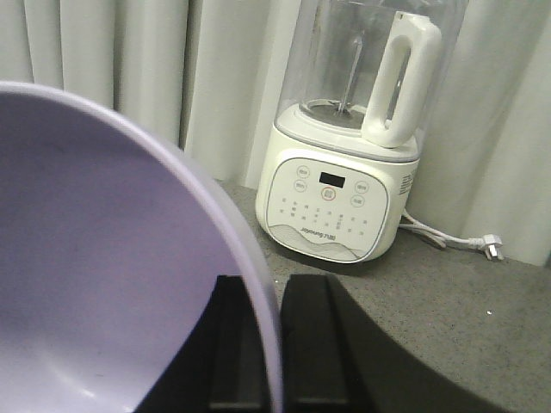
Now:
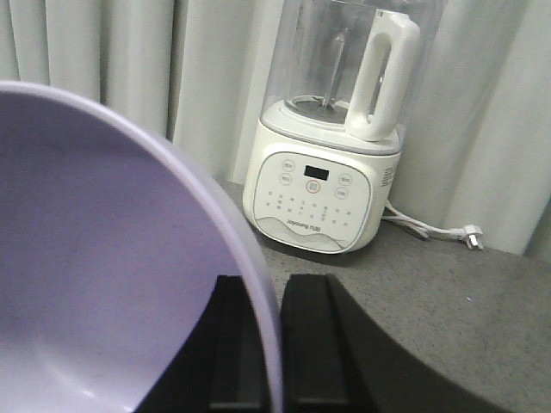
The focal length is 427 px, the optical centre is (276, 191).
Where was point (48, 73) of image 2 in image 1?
[62, 75]
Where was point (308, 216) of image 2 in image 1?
[323, 224]
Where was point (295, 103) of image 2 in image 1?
[310, 107]
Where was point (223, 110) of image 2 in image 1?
[236, 114]
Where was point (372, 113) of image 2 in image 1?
[390, 118]
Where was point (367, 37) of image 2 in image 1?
[385, 40]
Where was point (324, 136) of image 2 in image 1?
[339, 141]
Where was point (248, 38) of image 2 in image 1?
[262, 40]
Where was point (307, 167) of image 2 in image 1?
[323, 173]
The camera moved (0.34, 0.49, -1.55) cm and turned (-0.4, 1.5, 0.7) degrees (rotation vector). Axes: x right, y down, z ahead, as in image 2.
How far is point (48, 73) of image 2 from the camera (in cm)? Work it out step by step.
Same point in image 1: (62, 75)
Lens distortion: small
With the camera's turn undone = (62, 75) rotated by (0.4, -1.5, -0.7) degrees = (46, 73)
Disparity in x = 46 - 48 = -2 px, too small to triangulate
Depth: about 77.7 cm
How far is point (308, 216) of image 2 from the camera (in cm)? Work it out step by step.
Same point in image 1: (323, 224)
Lens distortion: small
With the camera's turn undone = (323, 224) rotated by (0.4, -1.5, -0.7) degrees = (312, 220)
Disparity in x = 312 - 308 = 4 px, too small to triangulate
Depth: about 55.2 cm
